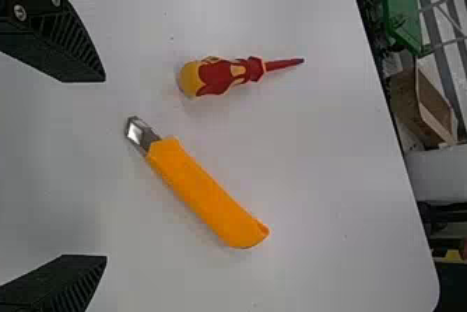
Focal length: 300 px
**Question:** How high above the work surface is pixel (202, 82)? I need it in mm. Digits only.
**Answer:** 32

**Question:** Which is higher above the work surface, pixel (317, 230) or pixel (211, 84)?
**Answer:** pixel (211, 84)

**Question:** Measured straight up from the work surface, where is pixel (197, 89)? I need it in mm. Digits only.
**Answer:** 26

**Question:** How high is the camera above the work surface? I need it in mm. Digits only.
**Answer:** 221

